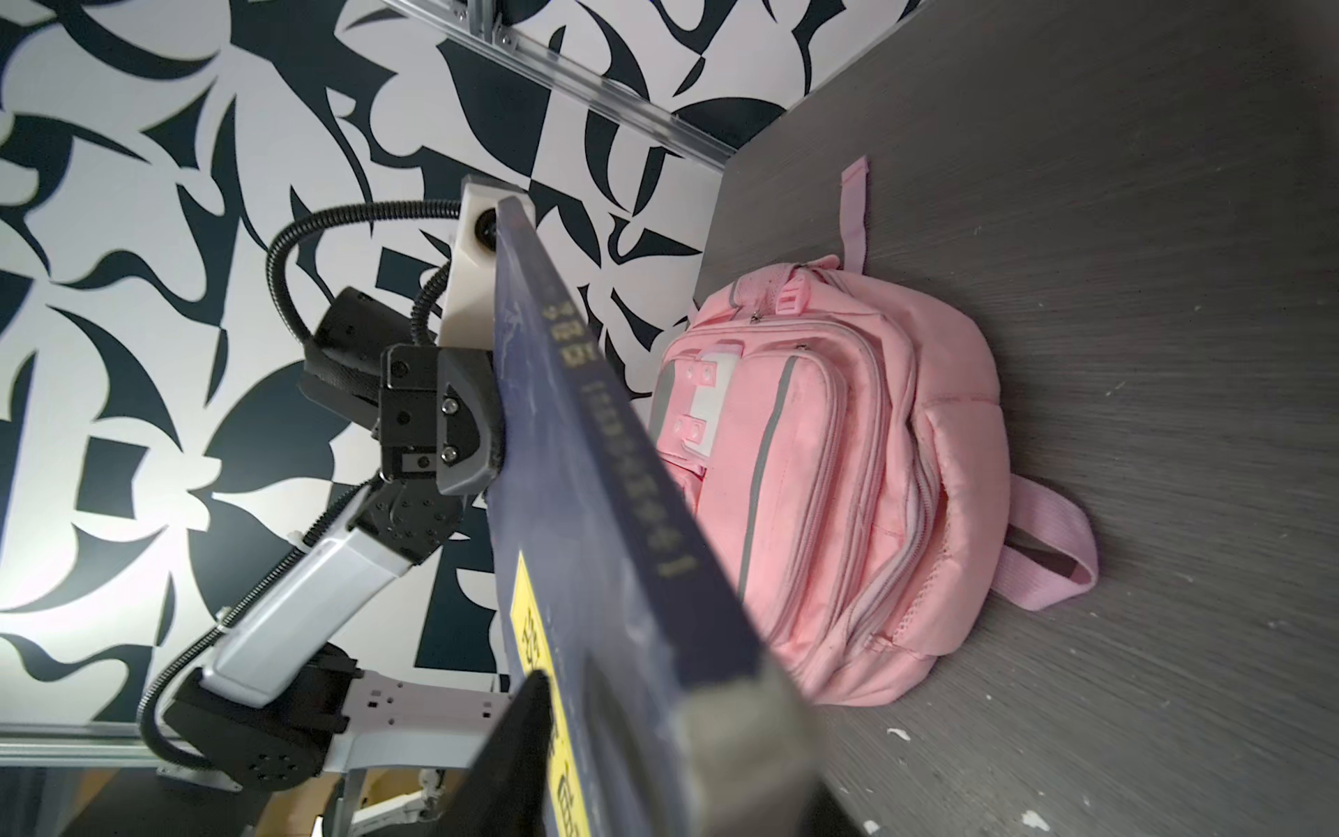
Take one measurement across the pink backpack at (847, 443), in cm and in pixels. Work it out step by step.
True size: about 32.5 cm
Endpoints: (750, 273), (961, 642)
Size in pixels = sqrt((961 - 750)^2 + (642 - 273)^2) = 425 px
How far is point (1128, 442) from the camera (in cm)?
22.5
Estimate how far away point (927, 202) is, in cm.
37.0
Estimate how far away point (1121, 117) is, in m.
0.259
